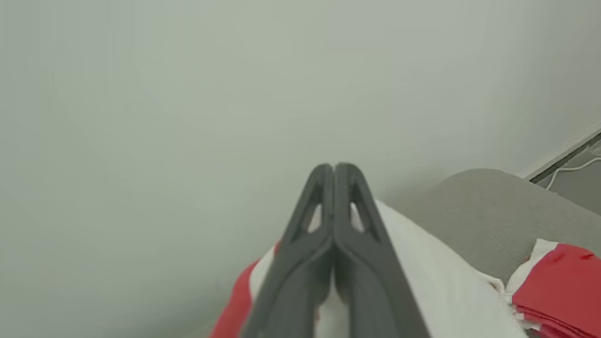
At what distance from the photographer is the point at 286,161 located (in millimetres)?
575

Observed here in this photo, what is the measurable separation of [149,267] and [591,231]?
1.910 feet

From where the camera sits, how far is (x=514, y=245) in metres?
0.555

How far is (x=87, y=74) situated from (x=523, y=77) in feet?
2.460

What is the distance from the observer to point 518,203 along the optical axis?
640 mm

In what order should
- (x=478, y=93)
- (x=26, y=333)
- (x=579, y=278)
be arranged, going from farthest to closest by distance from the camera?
(x=478, y=93), (x=26, y=333), (x=579, y=278)

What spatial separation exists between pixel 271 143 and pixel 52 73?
0.816 feet

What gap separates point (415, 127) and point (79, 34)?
48.6cm

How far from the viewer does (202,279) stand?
59.1 centimetres

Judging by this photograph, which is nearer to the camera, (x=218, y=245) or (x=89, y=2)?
(x=89, y=2)

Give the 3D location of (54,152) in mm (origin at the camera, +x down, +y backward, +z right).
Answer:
(-17, -422, -236)

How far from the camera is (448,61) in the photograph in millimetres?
657

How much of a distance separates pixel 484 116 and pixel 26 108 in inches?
27.44

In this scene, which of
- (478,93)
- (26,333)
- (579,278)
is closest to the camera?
(579,278)

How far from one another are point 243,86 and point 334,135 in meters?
0.160

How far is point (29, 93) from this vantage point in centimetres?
38.8

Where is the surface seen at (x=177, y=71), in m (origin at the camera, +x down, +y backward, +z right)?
(-0.101, -0.447, -0.127)

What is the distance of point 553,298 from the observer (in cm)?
41.7

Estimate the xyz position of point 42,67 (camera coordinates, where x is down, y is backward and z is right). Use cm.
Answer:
(-9.0, -38.4, -22.8)

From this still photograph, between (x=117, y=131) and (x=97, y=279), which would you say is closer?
(x=117, y=131)

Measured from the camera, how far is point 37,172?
16.64 inches

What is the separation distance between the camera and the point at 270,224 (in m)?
0.610
